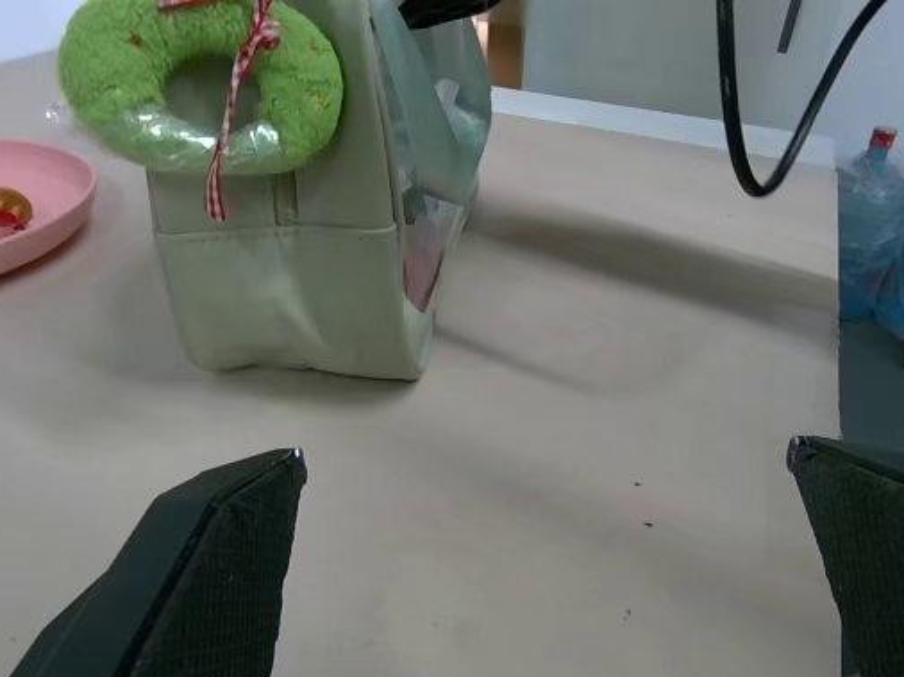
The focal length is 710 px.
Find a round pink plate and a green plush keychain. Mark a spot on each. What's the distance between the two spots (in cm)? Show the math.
Round pink plate: at (61, 174), depth ≈ 42.4 cm
Green plush keychain: at (120, 52), depth ≈ 20.7 cm
Offset in the image plane ≈ 15.7 cm
Depth offset = 42.4 - 20.7 = 21.7 cm
Distance = √(offset in the image plane² + depth offset²) = √(15.7² + 21.7²) = 26.8 cm
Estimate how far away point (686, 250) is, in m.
0.429
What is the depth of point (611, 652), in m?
0.205
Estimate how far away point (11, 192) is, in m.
0.375
